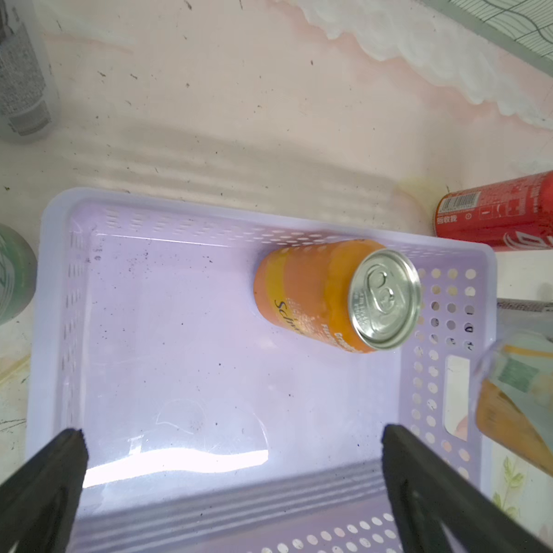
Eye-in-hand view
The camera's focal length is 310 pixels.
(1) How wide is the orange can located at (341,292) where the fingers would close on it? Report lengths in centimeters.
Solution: 6 centimeters
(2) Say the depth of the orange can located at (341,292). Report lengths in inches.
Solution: 7 inches
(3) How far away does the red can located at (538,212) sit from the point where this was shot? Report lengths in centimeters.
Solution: 26 centimeters
